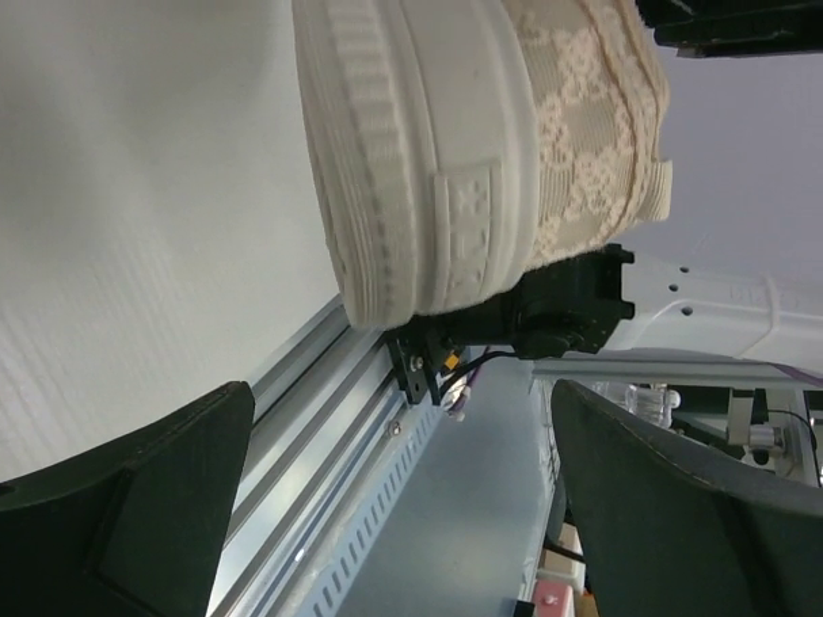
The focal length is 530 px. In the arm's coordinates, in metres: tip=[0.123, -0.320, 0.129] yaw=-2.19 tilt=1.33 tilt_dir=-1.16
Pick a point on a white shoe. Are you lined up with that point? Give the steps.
White shoe: pixel (418, 98)
Where the gripper would land if lowered straight down: (125, 392)
Gap right in the picture ≈ -0.050 m, ignoring height (the point only appears right of the landing spot because of the viewpoint)
Gap up in the picture ≈ 0.056 m
Picture right, in the arm's axes = (cos(yaw), sin(yaw)) = (cos(-2.19), sin(-2.19)) = (-0.580, -0.814)
Picture up, in the arm's axes = (-sin(yaw), cos(yaw)) = (0.814, -0.580)
Move = gap right * picture right + gap up * picture up = -0.050 * (-0.580, -0.814) + 0.056 * (0.814, -0.580) = (0.075, 0.008) m
Goal = tip + move = (0.123, -0.320) + (0.075, 0.008) = (0.198, -0.312) m
Distance to move = sqrt(0.075^2 + 0.008^2) = 0.075 m
Lined up (within 0.02 m)? 0.075 >= 0.02, so no
